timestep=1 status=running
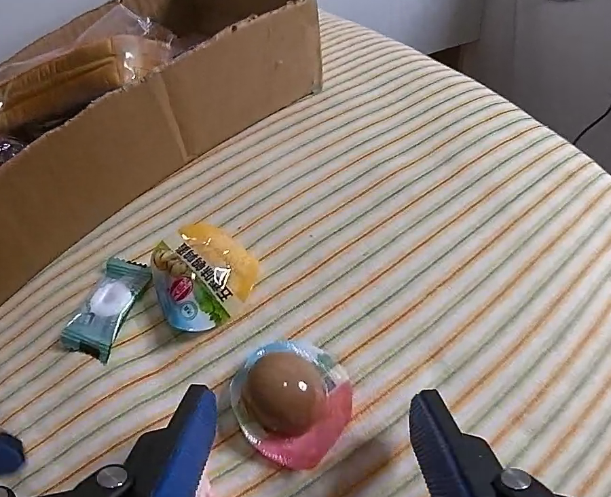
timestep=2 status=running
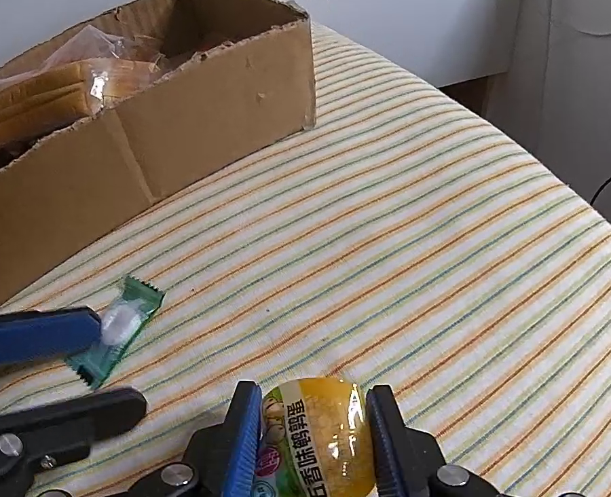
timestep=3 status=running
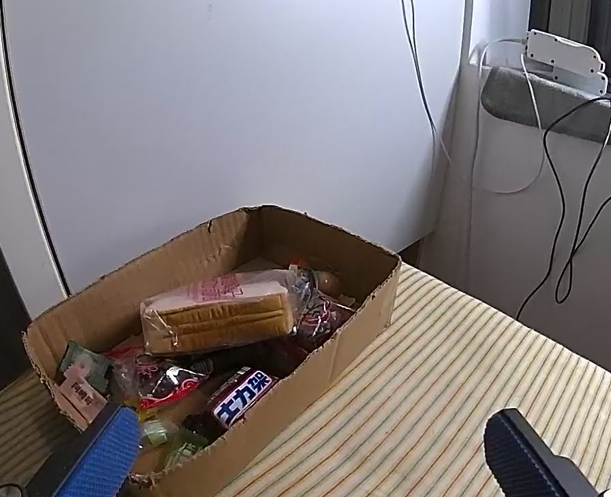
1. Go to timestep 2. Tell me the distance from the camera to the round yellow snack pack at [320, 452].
96 mm
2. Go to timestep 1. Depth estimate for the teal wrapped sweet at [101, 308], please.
157 mm
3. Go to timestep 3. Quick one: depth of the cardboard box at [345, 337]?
272 mm
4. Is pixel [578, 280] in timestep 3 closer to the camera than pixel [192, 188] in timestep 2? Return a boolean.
false
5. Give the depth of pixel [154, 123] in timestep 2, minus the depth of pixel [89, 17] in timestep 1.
-96 mm
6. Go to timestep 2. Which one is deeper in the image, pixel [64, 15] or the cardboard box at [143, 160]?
pixel [64, 15]
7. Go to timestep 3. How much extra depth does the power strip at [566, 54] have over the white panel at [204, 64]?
191 mm
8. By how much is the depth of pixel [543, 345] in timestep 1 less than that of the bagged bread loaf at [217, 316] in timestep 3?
128 mm
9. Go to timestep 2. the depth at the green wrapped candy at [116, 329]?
151 mm
